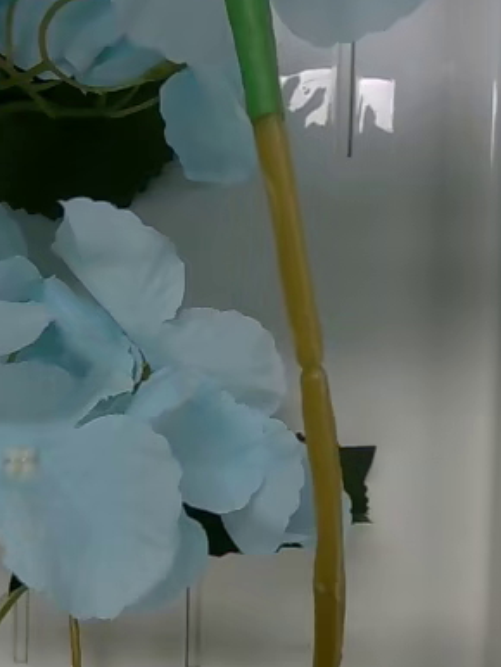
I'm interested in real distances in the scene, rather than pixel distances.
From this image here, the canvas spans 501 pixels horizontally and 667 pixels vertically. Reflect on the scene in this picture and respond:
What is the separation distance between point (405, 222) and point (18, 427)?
0.518 ft

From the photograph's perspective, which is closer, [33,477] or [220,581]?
[33,477]

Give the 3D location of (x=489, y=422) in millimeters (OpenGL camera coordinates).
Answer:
(82, -30, -224)

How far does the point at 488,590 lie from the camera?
217mm

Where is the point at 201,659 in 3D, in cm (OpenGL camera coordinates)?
(-1.8, -11.4, -22.7)

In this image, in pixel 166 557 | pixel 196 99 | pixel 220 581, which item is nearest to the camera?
pixel 166 557

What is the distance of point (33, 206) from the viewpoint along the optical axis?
0.23m

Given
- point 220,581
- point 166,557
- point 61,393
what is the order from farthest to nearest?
point 220,581
point 61,393
point 166,557

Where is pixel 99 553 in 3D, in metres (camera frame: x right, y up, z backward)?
(-0.025, -0.037, -0.111)

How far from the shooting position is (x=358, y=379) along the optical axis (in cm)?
23.2

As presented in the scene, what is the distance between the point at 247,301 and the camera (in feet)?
0.77

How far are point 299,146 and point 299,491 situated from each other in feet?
0.46

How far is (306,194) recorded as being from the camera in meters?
0.24

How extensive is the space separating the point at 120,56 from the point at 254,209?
0.08m

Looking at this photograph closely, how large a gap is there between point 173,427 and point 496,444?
128 mm

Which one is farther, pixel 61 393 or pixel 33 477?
pixel 61 393

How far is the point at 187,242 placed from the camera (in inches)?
9.45

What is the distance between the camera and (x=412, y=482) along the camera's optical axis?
0.23 meters

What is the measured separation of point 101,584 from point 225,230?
15.2cm

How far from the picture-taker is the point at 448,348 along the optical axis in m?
0.23

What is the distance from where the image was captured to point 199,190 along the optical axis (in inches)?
9.55

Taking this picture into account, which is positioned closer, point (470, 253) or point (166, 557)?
point (166, 557)

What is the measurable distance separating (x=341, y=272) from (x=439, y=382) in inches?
2.01
